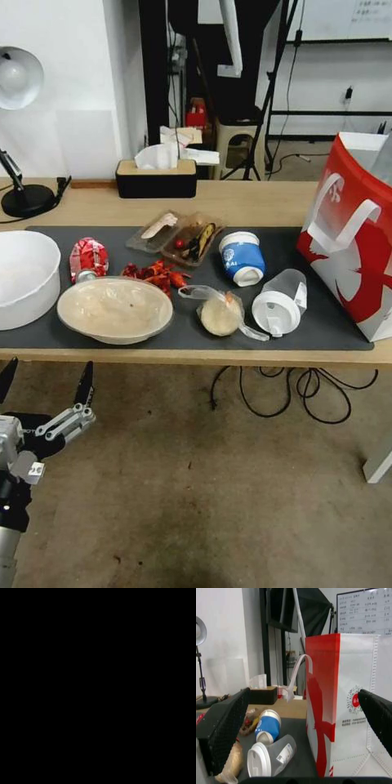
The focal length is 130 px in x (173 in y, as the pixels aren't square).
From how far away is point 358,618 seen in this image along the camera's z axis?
2351 mm

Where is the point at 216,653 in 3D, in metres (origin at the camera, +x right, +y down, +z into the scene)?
(-0.599, -0.186, 1.001)

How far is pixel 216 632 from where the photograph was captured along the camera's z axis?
0.968 m

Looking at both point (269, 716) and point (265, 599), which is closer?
point (269, 716)

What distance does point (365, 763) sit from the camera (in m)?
0.273

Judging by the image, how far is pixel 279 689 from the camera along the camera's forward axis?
1.298m

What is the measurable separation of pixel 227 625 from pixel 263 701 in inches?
19.45

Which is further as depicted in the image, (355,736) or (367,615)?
(367,615)

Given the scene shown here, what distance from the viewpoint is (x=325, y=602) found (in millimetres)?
1405

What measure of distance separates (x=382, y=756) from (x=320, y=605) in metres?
1.341

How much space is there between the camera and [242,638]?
93.4 cm

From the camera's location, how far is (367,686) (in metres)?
0.253

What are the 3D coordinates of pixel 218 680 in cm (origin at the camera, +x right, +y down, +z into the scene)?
(-60.6, -3.5, 104.2)

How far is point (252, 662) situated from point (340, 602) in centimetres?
203.5

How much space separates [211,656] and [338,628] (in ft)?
7.024

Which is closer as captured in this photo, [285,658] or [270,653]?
[270,653]

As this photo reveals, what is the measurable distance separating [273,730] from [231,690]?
0.640m

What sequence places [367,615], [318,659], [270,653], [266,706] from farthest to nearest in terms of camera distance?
[367,615] → [270,653] → [266,706] → [318,659]

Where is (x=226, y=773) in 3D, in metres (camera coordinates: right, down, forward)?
(-0.165, 0.161, 0.320)

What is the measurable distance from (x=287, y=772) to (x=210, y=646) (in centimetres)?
96.8

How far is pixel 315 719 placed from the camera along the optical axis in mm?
331

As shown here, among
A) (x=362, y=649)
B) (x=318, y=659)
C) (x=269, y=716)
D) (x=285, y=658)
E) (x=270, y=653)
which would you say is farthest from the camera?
(x=285, y=658)

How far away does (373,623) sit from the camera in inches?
91.33
